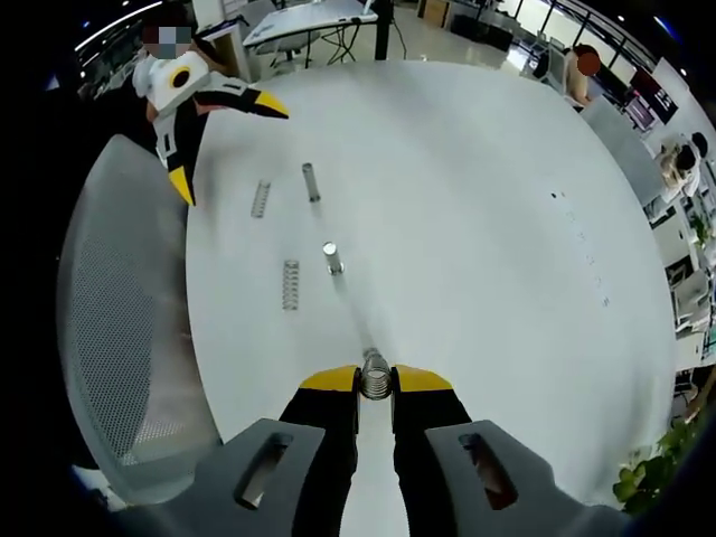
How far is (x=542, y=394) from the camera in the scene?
20.6 centimetres

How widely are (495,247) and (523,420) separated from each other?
0.737 feet

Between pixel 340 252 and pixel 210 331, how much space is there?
0.178 metres

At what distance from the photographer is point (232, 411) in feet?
0.629

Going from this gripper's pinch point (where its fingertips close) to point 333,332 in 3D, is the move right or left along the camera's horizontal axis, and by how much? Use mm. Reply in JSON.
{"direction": "left", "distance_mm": 37}

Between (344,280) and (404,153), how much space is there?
203 millimetres

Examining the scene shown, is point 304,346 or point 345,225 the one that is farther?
point 345,225

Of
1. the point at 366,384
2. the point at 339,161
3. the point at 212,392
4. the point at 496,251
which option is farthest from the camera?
the point at 339,161

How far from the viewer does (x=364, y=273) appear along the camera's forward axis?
0.251 meters

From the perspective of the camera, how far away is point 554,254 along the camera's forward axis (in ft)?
0.891

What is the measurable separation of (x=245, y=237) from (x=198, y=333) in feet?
0.430

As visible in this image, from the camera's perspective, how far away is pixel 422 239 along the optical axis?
0.877 feet

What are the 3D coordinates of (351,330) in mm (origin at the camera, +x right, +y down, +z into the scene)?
(-16, 66, 231)

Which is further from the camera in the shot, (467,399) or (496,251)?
(496,251)

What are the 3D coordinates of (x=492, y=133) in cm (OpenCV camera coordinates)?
(23.5, -24.6, 35.2)

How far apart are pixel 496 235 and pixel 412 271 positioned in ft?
0.422

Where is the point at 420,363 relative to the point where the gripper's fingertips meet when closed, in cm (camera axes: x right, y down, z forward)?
(4.9, 3.7, 9.6)

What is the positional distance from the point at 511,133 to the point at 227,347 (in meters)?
0.585

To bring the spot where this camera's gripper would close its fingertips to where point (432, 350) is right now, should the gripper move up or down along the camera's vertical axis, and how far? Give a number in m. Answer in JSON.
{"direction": "down", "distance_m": 0.026}

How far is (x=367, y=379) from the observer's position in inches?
4.09

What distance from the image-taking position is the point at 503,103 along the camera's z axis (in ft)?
1.335

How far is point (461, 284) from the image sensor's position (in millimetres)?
251

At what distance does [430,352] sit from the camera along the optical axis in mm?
225

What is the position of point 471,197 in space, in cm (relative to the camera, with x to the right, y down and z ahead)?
(14.2, -9.2, 29.4)

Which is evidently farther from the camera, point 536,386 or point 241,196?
point 241,196

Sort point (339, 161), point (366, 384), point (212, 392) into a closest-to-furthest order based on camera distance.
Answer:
point (366, 384) → point (212, 392) → point (339, 161)

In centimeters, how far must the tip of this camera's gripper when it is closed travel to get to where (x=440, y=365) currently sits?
12.6
